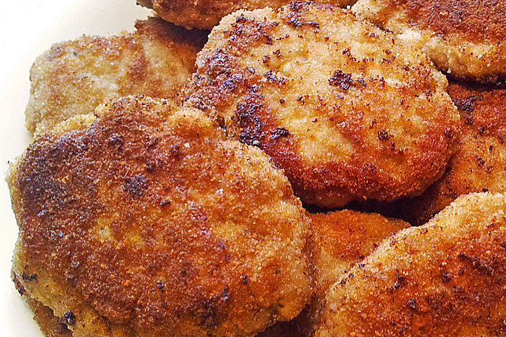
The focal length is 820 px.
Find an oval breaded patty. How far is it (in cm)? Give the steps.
Location: (157, 233)
Edges: (9, 179), (310, 288)
Size in the image = sqrt((310 - 9)**2 + (288 - 179)**2) = 320 px
Real size ~ 10.2 cm
Distance = focal length * real size / size in the image = 820 * 10.2 / 320 = 26.1 cm
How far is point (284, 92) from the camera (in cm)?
29.5
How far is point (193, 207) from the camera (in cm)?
26.0
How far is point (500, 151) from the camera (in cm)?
30.0
